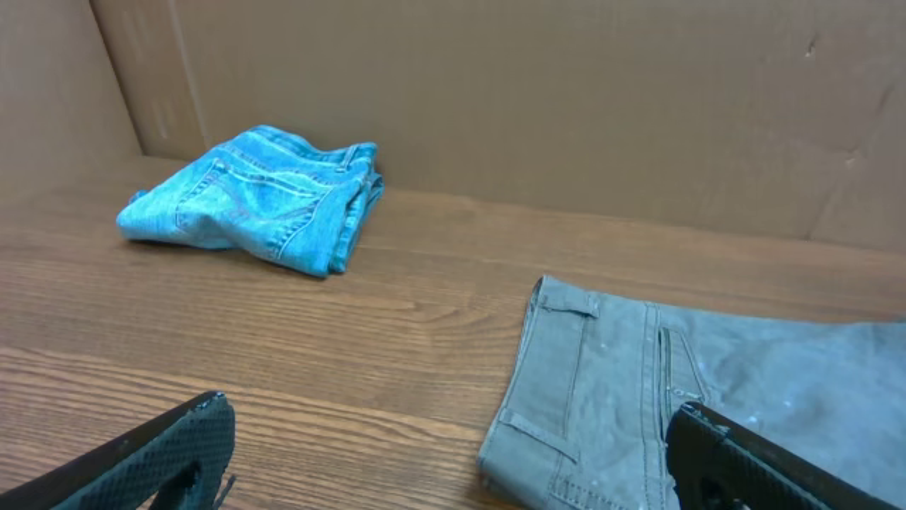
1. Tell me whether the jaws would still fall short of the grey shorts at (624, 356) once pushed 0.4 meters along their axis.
nope
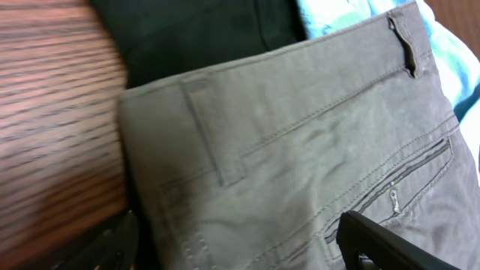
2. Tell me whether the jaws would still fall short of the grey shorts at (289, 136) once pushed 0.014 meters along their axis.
yep
